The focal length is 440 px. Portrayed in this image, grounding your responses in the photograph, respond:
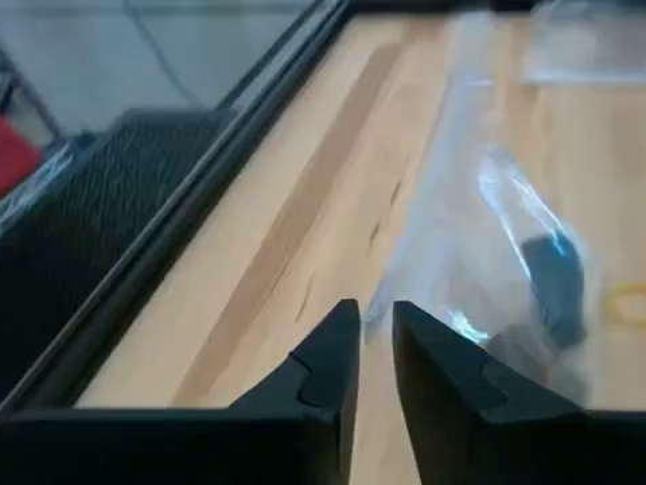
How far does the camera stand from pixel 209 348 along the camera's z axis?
0.247 meters

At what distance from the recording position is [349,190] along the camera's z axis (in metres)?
0.319

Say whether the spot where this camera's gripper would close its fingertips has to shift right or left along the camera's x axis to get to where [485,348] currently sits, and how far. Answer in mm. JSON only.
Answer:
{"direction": "right", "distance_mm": 68}

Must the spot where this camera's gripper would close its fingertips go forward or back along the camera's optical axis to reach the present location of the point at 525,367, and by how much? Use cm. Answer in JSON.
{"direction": "forward", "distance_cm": 9.9}

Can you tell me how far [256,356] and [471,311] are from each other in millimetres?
119

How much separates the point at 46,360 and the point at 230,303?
0.329ft

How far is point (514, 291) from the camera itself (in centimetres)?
23.8

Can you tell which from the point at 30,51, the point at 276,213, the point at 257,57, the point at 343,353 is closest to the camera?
the point at 343,353

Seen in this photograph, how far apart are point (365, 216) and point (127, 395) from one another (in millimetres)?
178

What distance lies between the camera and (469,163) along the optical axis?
1.044 feet

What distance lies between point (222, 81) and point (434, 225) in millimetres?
2059

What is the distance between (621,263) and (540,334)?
0.071 meters

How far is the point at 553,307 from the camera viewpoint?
22.7 centimetres

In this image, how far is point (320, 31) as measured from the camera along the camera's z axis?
478 mm

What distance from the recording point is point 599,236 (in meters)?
0.254

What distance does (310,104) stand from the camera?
0.411 metres

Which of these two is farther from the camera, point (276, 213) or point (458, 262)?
point (276, 213)

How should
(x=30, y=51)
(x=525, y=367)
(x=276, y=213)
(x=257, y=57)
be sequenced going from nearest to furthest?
(x=525, y=367) < (x=276, y=213) < (x=257, y=57) < (x=30, y=51)

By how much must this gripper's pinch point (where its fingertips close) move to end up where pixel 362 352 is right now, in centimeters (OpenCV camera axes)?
(0.7, 3.8, 11.9)

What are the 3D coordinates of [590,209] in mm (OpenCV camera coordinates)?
(170, -21, 269)

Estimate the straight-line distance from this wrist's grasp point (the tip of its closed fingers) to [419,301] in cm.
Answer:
14.2

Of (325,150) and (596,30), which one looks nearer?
(325,150)

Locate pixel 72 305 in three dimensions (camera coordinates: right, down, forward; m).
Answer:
(-0.277, 0.069, 0.489)

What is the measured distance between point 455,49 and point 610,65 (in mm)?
142

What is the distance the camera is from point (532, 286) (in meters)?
0.238

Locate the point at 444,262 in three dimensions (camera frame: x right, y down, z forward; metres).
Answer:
(0.074, 0.012, 0.260)

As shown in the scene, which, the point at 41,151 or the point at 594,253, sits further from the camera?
the point at 41,151
